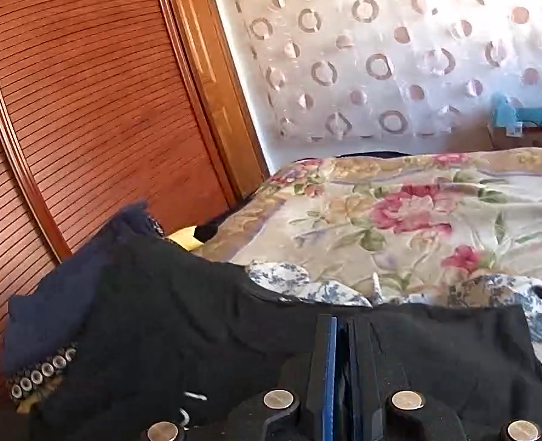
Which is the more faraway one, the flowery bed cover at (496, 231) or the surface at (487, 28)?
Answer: the surface at (487, 28)
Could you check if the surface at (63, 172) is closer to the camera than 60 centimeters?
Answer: no
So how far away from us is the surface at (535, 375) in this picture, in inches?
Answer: approximately 8.3 inches
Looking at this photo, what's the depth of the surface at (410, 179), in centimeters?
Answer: approximately 113.7 centimeters
